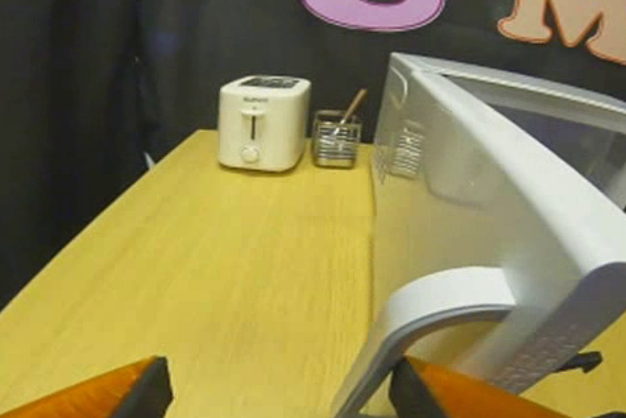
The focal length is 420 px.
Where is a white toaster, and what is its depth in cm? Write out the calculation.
Position in the image: (262, 102)
Opposite edges: (219, 123), (306, 123)
Size in the image = 306 - 219 = 87 px
Actual size ~ 12.9 cm
Distance = focal length * actual size / size in the image = 420 * 12.9 / 87 = 62.3 cm
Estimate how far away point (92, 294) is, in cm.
34.1
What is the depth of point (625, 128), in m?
0.331
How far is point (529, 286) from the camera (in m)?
0.107
